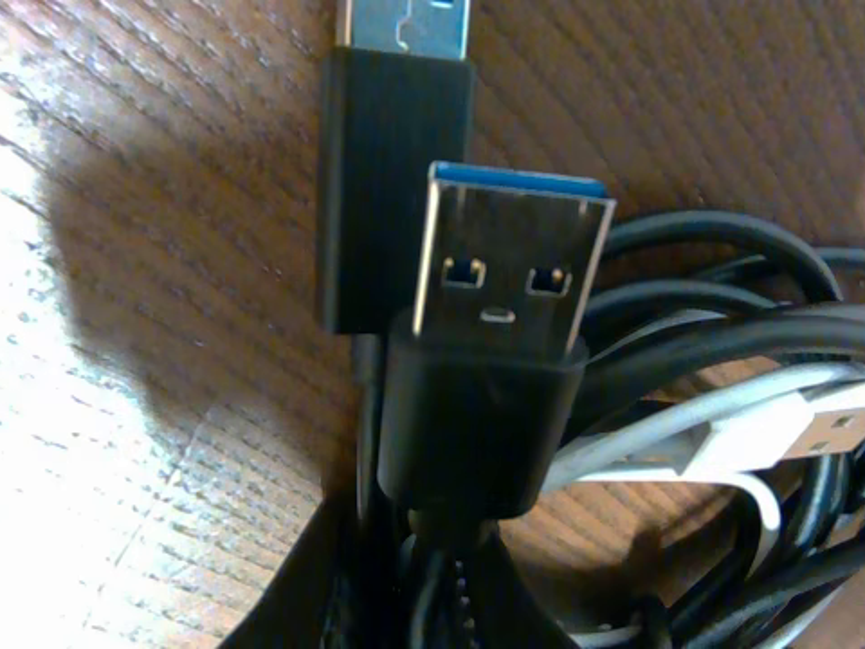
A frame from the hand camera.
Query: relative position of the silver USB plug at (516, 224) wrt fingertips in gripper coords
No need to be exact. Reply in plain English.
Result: Expressed in the hand's own frame, the displacement to the silver USB plug at (516, 224) is 11mm right, 57mm up and 20mm back.
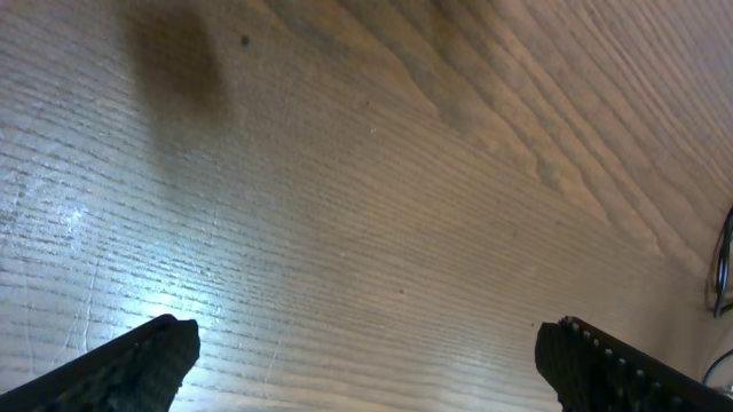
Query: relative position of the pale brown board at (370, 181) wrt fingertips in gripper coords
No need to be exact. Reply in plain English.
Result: Expressed in the hand's own frame, the displacement to the pale brown board is 1mm right, 3mm up and 100mm forward.
